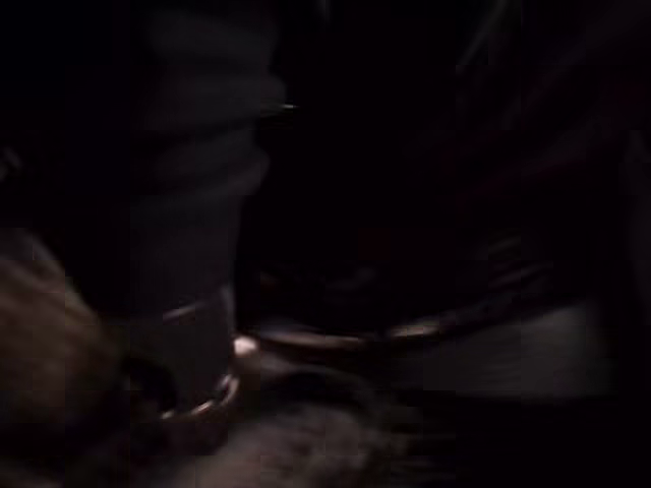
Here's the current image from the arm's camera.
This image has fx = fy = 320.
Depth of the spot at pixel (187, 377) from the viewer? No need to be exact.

14 cm

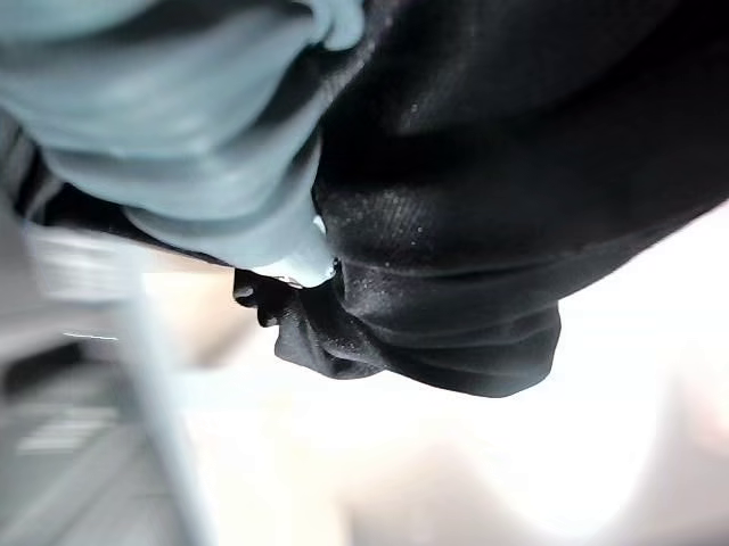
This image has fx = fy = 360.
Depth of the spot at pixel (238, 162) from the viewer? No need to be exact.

7 cm

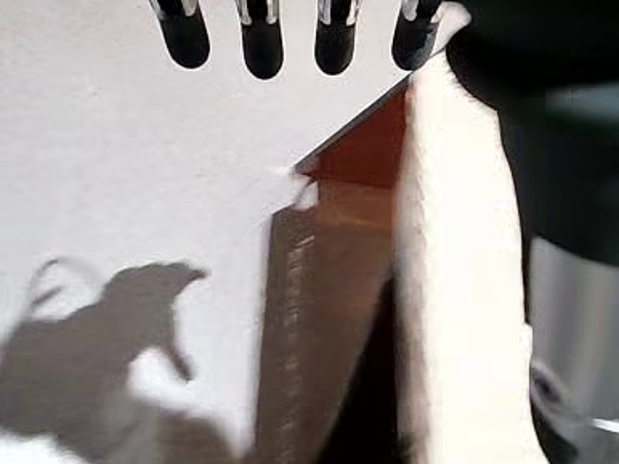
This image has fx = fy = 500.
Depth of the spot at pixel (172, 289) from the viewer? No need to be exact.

52 cm

